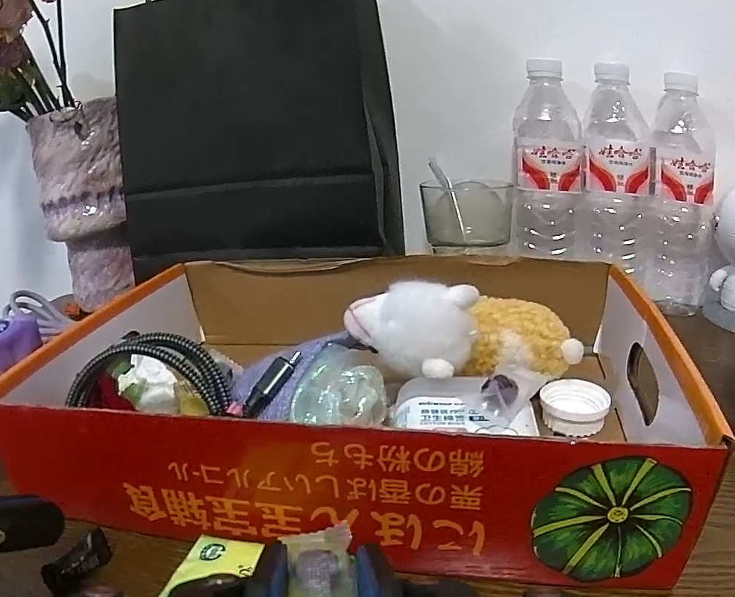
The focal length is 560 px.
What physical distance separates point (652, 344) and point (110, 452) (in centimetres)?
26.5

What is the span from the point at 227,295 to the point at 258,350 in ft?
0.164

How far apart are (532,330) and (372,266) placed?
13.4 cm

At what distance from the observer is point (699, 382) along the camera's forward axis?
0.631 ft

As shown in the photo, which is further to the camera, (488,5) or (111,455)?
(488,5)

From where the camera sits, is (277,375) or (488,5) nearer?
(277,375)

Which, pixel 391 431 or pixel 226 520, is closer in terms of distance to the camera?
pixel 391 431

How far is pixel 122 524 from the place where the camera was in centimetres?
22.8

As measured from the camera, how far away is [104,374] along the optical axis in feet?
0.836

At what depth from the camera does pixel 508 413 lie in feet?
0.744

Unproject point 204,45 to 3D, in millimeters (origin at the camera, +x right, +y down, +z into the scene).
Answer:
(-141, -242, 462)

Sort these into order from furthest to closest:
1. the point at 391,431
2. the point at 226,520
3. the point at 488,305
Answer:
the point at 488,305, the point at 226,520, the point at 391,431

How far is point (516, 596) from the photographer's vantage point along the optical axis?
18.4cm

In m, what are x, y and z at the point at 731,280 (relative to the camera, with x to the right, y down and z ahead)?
(0.343, -0.037, 0.446)

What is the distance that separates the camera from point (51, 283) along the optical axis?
74.0cm

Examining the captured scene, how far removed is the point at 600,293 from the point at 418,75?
0.289 metres

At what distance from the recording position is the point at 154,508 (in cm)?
21.6

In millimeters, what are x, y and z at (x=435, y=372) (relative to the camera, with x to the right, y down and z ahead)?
(31, 34, 255)

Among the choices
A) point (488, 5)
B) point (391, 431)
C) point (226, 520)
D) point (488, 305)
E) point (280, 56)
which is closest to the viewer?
point (391, 431)

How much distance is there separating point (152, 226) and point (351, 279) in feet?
0.767

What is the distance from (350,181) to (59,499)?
0.326 metres

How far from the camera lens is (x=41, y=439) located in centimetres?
21.7

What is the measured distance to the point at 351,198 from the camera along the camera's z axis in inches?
18.11
